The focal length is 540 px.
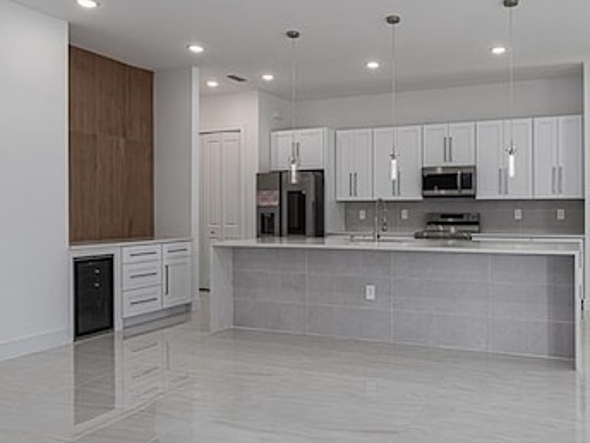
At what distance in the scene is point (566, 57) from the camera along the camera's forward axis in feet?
18.3

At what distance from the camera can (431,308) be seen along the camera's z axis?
456cm

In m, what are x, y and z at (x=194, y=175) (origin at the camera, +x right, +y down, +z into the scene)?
(-1.14, -0.55, 6.71)

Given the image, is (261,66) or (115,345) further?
(261,66)

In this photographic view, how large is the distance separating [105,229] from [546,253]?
4.67 m

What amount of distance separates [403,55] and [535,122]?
1.92 metres

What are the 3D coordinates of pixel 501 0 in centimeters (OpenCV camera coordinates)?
(166, -178, 409)

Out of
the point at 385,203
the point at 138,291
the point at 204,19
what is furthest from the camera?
the point at 385,203

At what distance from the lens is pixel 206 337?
5274mm

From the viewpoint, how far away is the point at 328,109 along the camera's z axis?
8359 millimetres

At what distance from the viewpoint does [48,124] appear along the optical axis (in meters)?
5.21

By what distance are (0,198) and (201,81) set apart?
325cm

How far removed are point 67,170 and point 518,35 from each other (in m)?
4.49

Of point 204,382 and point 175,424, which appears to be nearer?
point 175,424

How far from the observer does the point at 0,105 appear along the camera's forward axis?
190 inches

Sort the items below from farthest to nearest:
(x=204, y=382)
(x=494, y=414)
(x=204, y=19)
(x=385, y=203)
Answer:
(x=385, y=203) → (x=204, y=19) → (x=204, y=382) → (x=494, y=414)

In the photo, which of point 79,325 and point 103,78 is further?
point 103,78

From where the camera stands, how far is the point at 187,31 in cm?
535

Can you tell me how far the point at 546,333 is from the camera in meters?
4.08

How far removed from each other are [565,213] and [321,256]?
11.6 feet

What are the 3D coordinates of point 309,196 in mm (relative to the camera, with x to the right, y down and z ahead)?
(239, -349, 7539)

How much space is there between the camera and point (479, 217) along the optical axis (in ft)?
23.1

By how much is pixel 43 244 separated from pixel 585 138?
5.67 metres
